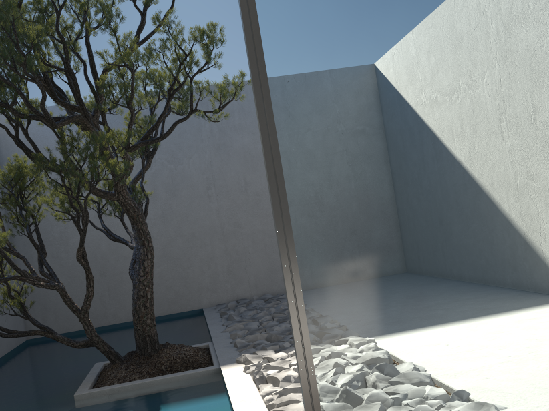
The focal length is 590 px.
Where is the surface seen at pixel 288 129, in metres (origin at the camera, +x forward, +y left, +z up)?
(1.61, -0.04, 0.21)

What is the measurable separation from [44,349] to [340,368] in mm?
5520

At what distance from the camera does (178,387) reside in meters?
3.82

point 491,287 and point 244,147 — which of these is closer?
point 491,287

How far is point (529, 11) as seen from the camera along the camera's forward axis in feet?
5.70

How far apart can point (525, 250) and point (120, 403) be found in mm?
2807

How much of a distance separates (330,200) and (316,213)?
0.17 feet

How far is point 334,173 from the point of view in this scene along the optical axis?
1624 millimetres

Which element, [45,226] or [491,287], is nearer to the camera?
[491,287]

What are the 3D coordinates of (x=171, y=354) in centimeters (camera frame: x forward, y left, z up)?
(435, 77, -112)

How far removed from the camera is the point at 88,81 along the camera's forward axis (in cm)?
389

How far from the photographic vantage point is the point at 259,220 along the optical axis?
750 cm

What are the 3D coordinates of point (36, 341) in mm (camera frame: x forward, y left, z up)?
(6992, 2885, -1653)

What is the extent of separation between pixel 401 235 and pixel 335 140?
1.04ft

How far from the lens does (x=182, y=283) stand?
7303mm

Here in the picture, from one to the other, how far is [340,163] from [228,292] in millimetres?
5935

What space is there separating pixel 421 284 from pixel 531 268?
0.33m

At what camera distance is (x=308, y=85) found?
1624 millimetres

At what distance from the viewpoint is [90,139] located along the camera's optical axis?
3.81 meters

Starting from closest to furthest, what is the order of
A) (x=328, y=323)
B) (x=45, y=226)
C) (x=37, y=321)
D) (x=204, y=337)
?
(x=328, y=323) → (x=37, y=321) → (x=204, y=337) → (x=45, y=226)

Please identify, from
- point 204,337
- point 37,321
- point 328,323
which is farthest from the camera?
point 204,337

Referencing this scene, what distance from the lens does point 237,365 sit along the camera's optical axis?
13.1ft

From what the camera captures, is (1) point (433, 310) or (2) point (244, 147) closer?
(1) point (433, 310)
